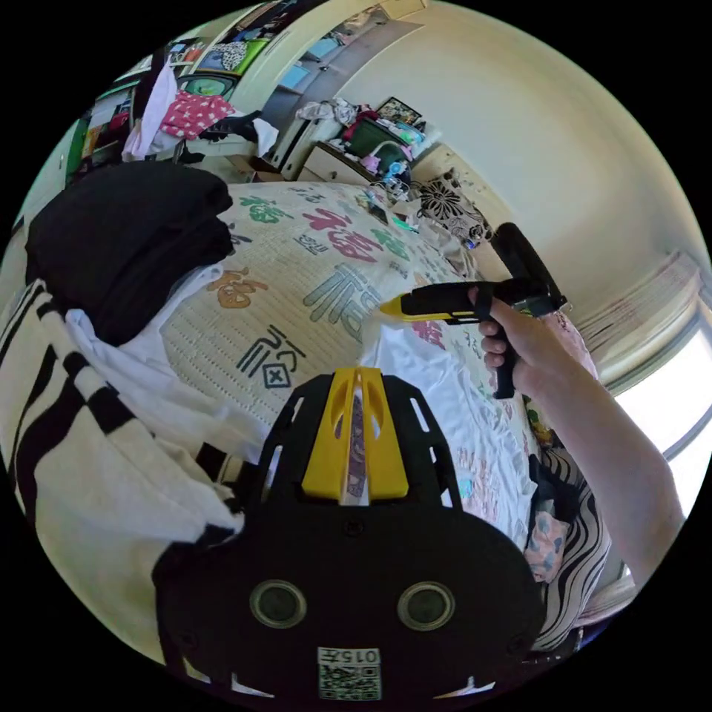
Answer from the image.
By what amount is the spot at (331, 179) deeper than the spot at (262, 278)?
The gap is 0.849 metres.
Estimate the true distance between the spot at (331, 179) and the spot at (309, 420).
1.663 metres
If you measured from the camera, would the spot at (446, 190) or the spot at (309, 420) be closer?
Going with the spot at (309, 420).
